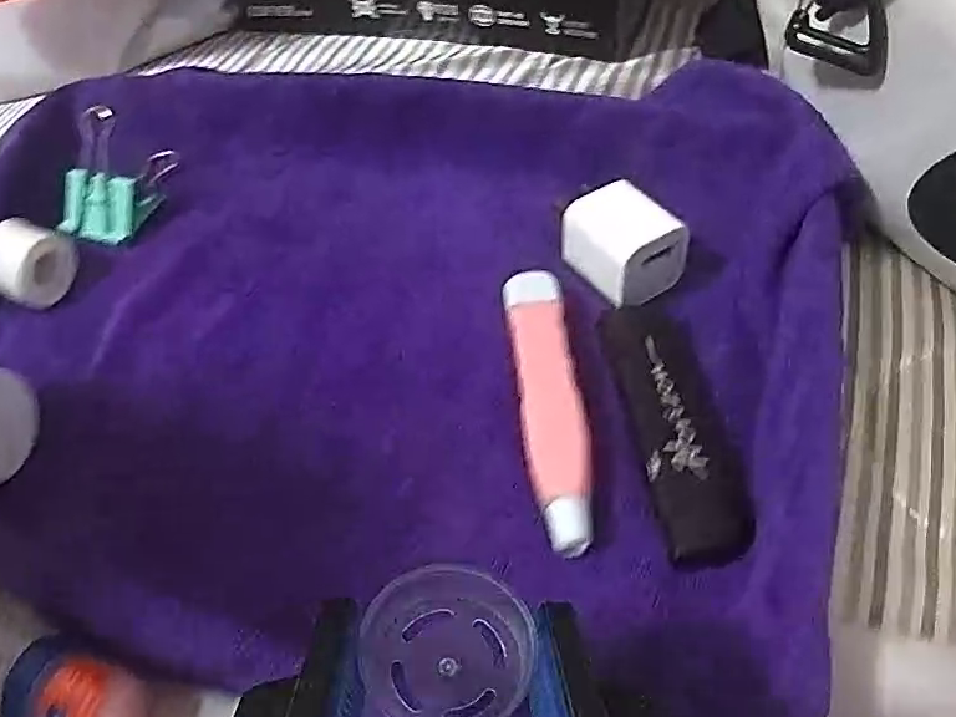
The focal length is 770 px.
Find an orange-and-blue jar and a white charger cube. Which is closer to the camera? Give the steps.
Orange-and-blue jar: pixel (66, 710), depth ≈ 16.3 cm
White charger cube: pixel (623, 243), depth ≈ 21.4 cm
Compare the depths: 16.3 < 21.4
Answer: orange-and-blue jar
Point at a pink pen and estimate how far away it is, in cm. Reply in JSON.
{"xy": [548, 411], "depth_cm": 20.1}
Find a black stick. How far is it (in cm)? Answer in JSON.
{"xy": [676, 436], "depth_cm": 19.1}
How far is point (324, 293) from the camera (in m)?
0.25
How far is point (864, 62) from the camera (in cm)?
19.4
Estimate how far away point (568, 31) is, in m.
0.32
